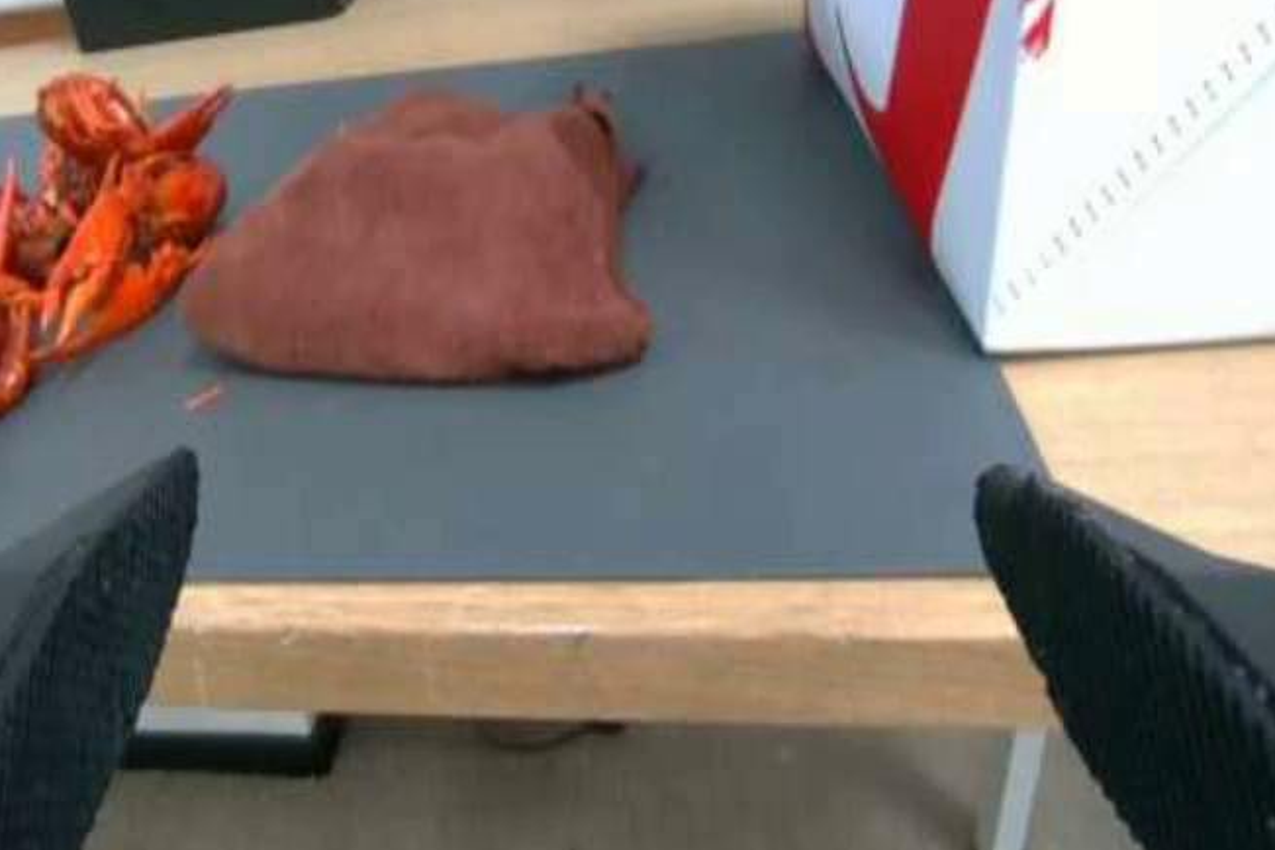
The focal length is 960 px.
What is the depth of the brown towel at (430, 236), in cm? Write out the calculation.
True size ≈ 14.6 cm
Edge pixels: (218, 236), (617, 236)
Size in the image = 617 - 218 = 399 px
Distance from the camera = focal length * true size / size in the image = 960 * 14.6 / 399 = 35.1 cm
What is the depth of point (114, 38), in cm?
79.0
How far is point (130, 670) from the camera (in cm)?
10.1
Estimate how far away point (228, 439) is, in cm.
30.7
